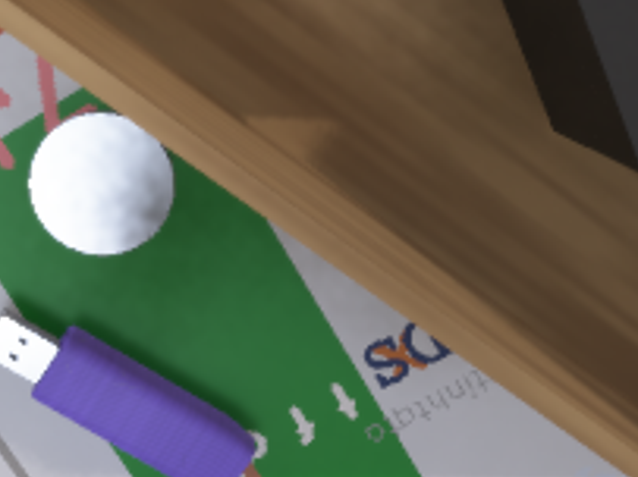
Q: What's the distance from my viewpoint to point 583,246? Measure in meters.
A: 0.215
Q: How distant is the plug at 124,403 from point 469,475? Measure in meters.
A: 0.069
Q: What distance separates point 561,23 from the coin at 102,183? Measure in meters.
A: 0.080
Q: Depth reading at point 89,161? Measure in meters.
A: 0.202
Q: Straight-line distance, point 89,161 to point 583,246? Measure in meters.
A: 0.089
Q: Find the depth of the coin at 102,183. Measure in meters.
A: 0.203
Q: Which is further into the scene, point 469,475 or point 561,23?
A: point 469,475
Q: How far is the plug at 124,403 from where the picture was taken? Measure in meters.
A: 0.204
